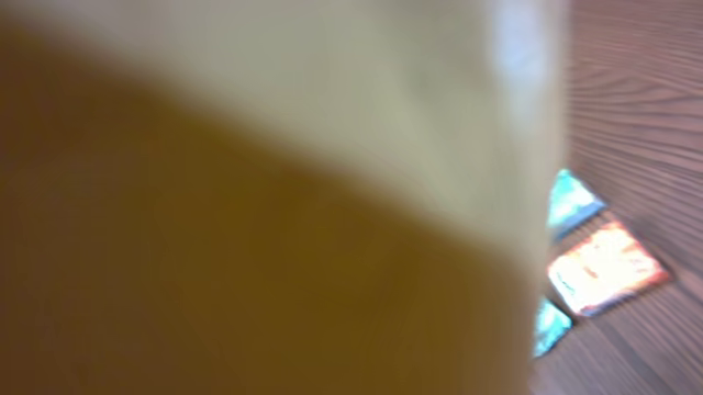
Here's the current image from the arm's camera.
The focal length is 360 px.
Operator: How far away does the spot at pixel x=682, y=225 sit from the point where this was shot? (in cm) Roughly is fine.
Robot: Somewhere near 29 cm.
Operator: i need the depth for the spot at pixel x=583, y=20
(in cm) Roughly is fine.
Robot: The depth is 44 cm.
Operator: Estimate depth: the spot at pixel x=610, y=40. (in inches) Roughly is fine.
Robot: About 16 in from the camera.
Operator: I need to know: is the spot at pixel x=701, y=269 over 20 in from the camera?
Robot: Nope
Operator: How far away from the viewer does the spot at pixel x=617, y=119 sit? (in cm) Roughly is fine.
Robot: 36 cm or so.
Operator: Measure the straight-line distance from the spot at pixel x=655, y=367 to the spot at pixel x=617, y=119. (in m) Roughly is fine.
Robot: 0.23 m
